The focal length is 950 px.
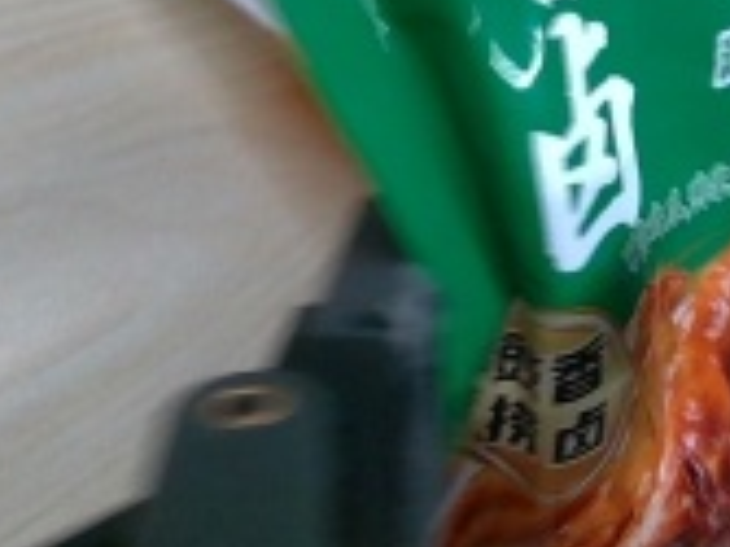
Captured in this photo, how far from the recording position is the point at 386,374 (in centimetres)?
7.8

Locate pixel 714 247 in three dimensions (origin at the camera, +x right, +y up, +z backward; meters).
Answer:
(0.038, 0.003, -0.100)

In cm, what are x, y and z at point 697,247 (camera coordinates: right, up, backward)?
(3.5, 0.3, -9.8)

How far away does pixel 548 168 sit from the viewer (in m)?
0.086

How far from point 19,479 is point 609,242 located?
0.339ft

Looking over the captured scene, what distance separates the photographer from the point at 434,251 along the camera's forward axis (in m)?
0.088

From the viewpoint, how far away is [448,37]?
7.9cm

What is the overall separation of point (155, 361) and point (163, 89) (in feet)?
0.212

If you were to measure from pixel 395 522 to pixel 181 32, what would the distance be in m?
0.161

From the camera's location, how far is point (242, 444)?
6.7 centimetres

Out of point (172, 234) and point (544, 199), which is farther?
point (172, 234)

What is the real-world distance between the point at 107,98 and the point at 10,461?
0.078 m

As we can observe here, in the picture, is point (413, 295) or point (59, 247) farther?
point (59, 247)

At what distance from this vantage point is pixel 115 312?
17.5 centimetres

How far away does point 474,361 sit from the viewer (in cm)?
9.5

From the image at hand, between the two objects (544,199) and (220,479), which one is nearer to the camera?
(220,479)

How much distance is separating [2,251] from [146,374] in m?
0.032

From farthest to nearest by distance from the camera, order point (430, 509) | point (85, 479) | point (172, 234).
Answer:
point (172, 234) > point (85, 479) > point (430, 509)

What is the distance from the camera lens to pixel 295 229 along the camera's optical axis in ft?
0.662

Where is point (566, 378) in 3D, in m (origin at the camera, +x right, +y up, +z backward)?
(0.020, -0.011, -0.095)

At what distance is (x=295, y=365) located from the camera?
0.080 metres

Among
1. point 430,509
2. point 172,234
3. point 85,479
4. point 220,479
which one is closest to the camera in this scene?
point 220,479
